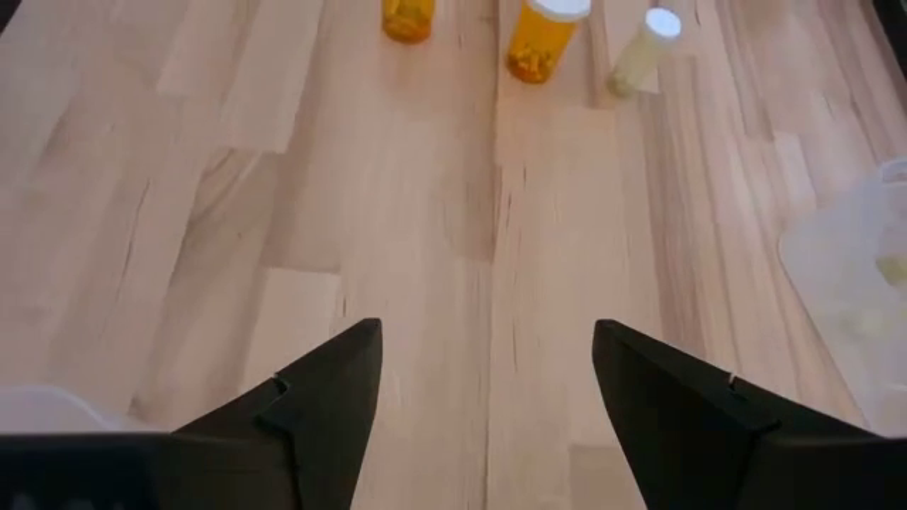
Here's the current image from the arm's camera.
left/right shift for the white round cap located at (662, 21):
13.3 cm right
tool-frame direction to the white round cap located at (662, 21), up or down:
up
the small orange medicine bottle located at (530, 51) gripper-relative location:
4.7 cm right / 8.1 cm up / 26.9 cm forward
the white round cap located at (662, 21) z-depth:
31.0 cm
